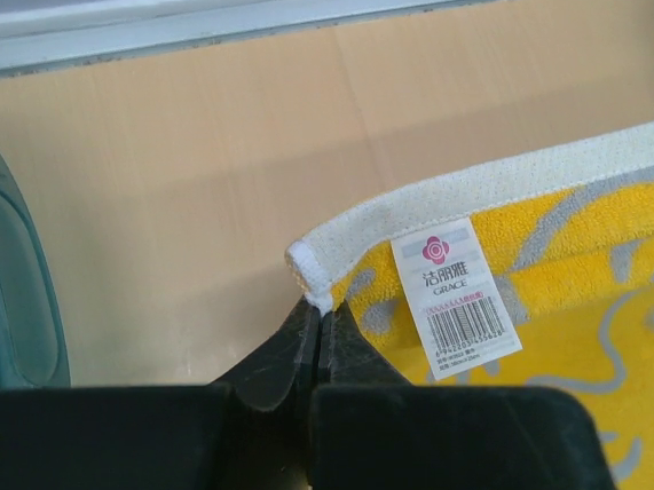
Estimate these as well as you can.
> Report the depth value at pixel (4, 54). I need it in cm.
28.8 cm
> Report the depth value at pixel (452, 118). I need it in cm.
31.8 cm
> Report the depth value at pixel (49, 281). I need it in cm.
20.6 cm
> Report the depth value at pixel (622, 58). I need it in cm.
34.8 cm
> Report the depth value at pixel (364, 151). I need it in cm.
30.5 cm
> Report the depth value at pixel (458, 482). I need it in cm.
2.9 cm
